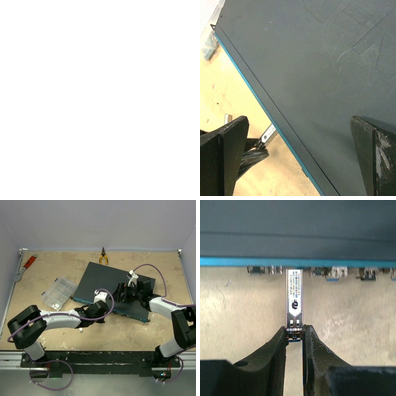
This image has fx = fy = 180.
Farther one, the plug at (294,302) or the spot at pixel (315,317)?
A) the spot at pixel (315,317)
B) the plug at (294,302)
A
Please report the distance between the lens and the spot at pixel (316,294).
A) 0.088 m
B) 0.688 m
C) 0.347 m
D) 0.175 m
D
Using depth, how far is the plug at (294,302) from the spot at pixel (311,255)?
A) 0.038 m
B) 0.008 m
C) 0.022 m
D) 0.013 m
A
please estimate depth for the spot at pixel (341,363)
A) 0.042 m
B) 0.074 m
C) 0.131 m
B
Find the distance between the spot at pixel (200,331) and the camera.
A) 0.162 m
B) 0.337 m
A
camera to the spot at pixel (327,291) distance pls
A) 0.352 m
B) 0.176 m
B
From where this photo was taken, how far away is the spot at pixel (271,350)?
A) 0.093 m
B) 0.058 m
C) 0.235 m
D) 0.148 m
A
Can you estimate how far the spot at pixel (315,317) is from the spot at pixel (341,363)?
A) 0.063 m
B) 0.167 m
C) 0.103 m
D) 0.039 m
C
